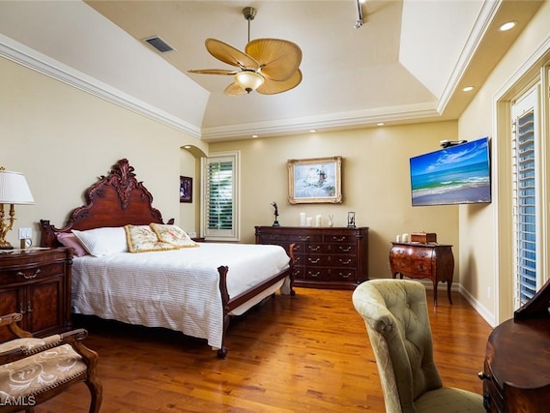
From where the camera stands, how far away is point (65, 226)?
11.5 feet

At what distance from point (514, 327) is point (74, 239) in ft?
12.9

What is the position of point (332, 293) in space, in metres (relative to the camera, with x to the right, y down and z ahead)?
(0.89, 1.35, 4.62)

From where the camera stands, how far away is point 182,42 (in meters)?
3.71

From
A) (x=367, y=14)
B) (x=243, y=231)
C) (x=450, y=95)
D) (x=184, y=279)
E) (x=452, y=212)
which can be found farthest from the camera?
(x=243, y=231)

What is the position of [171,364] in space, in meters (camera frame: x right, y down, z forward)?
(-0.85, 1.30, 2.48)

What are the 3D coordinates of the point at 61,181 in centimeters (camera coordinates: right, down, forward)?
(-248, -29, 349)

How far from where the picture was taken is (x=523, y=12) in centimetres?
218

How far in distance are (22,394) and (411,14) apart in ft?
13.8

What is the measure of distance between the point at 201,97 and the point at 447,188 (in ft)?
13.4

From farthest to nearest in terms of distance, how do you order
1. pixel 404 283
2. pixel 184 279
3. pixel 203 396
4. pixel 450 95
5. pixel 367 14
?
pixel 450 95 → pixel 367 14 → pixel 184 279 → pixel 203 396 → pixel 404 283

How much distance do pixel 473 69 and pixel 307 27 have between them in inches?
72.3

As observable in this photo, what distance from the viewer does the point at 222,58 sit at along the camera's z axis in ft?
8.54

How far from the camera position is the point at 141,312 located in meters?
2.84

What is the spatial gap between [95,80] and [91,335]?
3.03 m

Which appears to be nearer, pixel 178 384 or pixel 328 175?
pixel 178 384

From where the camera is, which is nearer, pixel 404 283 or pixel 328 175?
pixel 404 283

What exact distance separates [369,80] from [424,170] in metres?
1.57

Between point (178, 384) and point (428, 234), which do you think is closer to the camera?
point (178, 384)

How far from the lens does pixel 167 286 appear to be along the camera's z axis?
2729 millimetres

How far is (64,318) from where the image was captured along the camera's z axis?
296 centimetres

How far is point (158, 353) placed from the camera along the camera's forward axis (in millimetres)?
2669

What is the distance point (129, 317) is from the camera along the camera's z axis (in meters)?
2.91
